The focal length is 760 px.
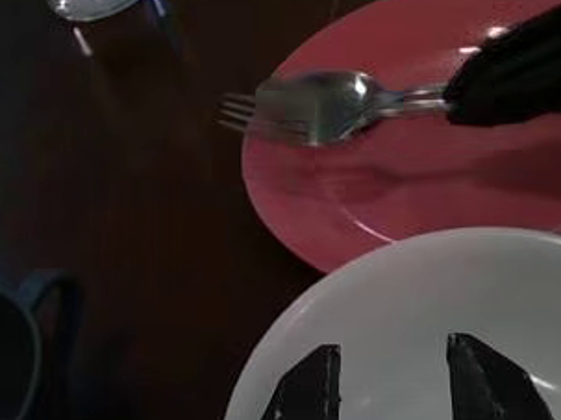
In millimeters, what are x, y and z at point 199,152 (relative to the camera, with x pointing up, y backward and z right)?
(29, -404, -42)

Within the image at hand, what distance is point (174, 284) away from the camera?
345 millimetres

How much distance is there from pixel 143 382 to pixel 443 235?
0.141 metres

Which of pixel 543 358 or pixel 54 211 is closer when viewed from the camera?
pixel 543 358

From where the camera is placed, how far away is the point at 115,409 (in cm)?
30.9

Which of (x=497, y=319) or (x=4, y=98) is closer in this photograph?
(x=497, y=319)

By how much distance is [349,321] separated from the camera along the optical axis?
0.264m

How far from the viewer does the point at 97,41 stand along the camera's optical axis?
0.510 metres

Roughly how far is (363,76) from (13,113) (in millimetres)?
232

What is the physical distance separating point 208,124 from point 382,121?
101 millimetres

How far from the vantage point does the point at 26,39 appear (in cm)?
53.4

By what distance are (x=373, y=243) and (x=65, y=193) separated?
177 mm

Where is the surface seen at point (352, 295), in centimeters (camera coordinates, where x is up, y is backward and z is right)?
(-3.0, -26.4, 2.6)

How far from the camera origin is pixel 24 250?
389 millimetres

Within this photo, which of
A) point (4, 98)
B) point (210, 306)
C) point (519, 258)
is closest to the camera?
point (519, 258)

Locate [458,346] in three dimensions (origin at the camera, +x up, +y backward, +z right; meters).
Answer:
(-0.019, -0.103, 0.025)

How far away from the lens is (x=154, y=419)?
0.302m

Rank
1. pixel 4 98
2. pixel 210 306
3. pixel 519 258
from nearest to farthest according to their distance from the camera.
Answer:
1. pixel 519 258
2. pixel 210 306
3. pixel 4 98

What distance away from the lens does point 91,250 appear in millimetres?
375

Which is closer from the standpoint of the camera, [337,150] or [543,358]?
[543,358]

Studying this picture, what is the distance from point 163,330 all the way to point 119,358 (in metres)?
0.022

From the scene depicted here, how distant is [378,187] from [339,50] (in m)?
0.101

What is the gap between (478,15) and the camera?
407mm
